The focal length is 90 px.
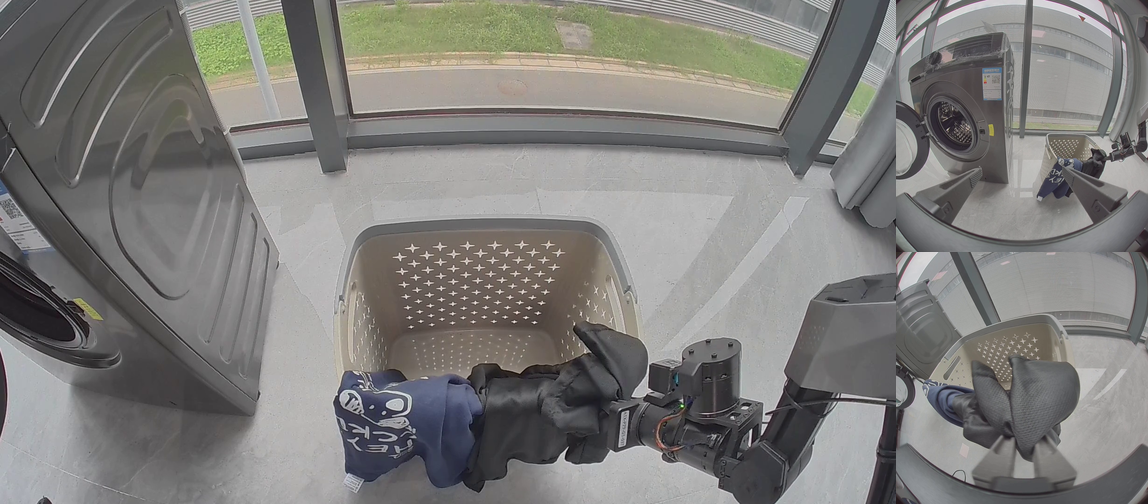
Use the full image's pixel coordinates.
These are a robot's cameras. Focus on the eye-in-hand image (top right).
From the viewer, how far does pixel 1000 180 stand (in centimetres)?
52.8

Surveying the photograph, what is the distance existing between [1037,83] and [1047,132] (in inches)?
26.48

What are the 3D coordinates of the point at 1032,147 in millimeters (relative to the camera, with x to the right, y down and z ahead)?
(124, 247, 980)

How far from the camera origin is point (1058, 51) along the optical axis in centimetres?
78.0

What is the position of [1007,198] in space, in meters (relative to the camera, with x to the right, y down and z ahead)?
(-0.094, 0.495, 0.468)

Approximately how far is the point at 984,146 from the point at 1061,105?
1.094 m

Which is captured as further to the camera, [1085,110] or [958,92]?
[1085,110]

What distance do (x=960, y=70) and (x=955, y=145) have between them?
0.437 metres

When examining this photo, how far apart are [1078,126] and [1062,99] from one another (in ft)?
1.933

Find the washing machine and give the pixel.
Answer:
(962, 108)

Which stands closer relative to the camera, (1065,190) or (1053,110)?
(1065,190)

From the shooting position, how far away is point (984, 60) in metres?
0.216

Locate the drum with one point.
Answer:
(953,126)

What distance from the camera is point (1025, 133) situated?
118.1cm

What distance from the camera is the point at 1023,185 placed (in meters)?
0.567

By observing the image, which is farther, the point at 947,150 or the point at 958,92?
the point at 947,150

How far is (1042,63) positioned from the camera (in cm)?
85.7

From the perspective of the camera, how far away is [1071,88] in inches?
39.10

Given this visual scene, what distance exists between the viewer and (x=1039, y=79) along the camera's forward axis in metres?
0.948
